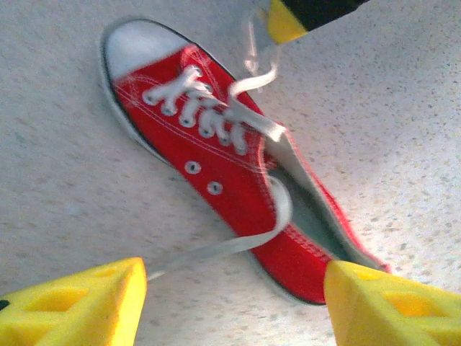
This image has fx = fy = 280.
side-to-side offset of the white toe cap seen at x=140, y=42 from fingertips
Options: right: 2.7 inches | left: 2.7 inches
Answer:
left: 2.7 inches
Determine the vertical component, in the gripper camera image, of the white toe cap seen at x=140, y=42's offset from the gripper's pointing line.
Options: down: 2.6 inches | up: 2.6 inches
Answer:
up: 2.6 inches
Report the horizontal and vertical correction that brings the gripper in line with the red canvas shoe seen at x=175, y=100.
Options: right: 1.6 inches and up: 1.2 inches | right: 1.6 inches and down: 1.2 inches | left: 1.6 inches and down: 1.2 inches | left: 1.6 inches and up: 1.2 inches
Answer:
left: 1.6 inches and up: 1.2 inches
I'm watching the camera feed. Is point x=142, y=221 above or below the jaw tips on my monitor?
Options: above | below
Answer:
above
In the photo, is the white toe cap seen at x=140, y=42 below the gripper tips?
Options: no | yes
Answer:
no
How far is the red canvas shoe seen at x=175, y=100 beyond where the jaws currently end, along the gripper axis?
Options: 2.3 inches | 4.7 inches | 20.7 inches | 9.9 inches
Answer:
4.7 inches
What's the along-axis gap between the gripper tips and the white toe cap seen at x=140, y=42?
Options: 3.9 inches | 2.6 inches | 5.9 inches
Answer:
5.9 inches
